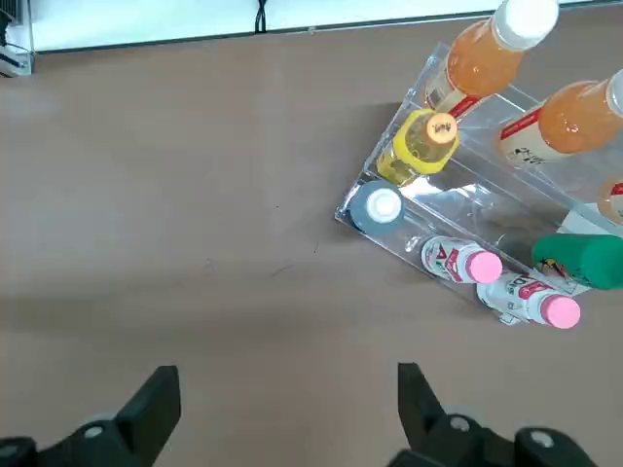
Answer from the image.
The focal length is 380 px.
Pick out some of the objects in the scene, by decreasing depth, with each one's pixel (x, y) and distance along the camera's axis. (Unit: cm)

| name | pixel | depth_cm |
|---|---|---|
| clear plastic tray | [478, 197] | 61.5 |
| white bottle with pink cap | [518, 298] | 50.8 |
| white bottle with pink cap | [457, 260] | 49.1 |
| bottle with blue-gray cap | [377, 207] | 43.3 |
| green bottle | [594, 261] | 43.0 |
| yellow bottle | [426, 140] | 35.3 |
| orange juice bottle | [486, 57] | 31.3 |
| orange juice bottle | [581, 116] | 31.2 |

